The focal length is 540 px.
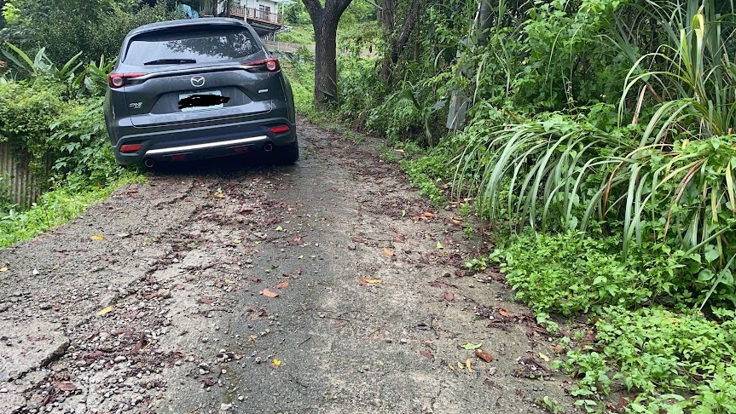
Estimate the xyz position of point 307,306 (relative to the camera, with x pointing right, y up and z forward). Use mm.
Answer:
(-339, -555, 2987)

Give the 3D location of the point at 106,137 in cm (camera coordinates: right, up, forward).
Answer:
(-318, 84, 648)

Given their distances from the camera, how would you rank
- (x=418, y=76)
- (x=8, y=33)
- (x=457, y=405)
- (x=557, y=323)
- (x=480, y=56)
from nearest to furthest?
1. (x=457, y=405)
2. (x=557, y=323)
3. (x=480, y=56)
4. (x=418, y=76)
5. (x=8, y=33)

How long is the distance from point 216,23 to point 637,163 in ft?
13.0

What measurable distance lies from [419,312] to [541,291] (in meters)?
0.70

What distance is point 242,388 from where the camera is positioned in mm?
2279

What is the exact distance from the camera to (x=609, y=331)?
2654 mm

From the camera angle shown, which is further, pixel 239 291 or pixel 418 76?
pixel 418 76

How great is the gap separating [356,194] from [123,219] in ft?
6.82

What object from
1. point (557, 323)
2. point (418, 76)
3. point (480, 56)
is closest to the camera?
point (557, 323)

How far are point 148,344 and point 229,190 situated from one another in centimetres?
274

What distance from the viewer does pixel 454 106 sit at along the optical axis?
6.26m

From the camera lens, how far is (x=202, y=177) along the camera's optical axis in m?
5.62

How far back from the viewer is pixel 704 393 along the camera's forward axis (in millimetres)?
2041

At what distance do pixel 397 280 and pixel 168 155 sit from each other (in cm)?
286

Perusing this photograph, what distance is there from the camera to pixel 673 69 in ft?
13.9

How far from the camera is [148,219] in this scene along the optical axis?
172 inches

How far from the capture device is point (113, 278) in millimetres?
3304

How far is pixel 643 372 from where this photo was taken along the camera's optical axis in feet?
7.64

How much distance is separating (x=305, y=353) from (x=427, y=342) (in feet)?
1.99

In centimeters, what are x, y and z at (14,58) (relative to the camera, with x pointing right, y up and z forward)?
(-641, 270, 964)

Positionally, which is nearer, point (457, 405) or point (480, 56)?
point (457, 405)
